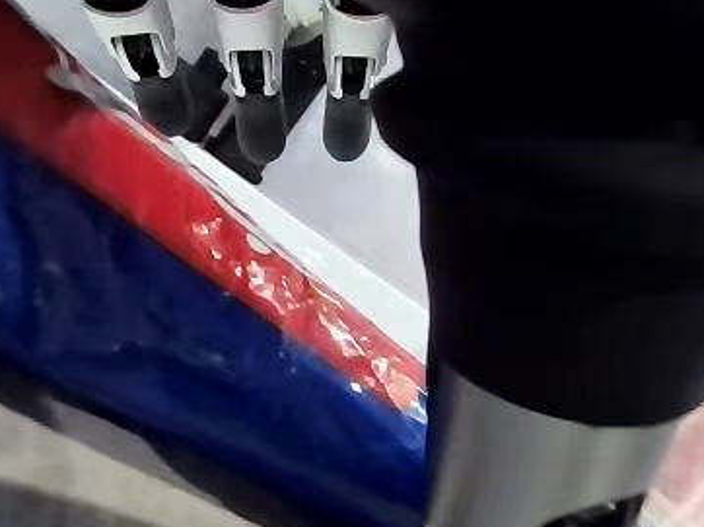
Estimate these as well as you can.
What's the straight distance from the spot at pixel (432, 506) over to the tube at (32, 253)?
(A) 3.6 cm (B) 7.0 cm
B
Measure the spot at pixel (650, 384) to the spot at pixel (152, 4), straight line.
(A) 3.0 cm (B) 13.7 cm (C) 29.4 cm (D) 6.4 cm
B
What's the distance to the tube at (32, 253) from the camera position?
(A) 30.9 cm (B) 16.7 cm (C) 57.3 cm (D) 9.0 cm
D
Find the depth of the spot at pixel (650, 384).
(A) 4.4 cm (B) 9.8 cm (C) 6.5 cm
C
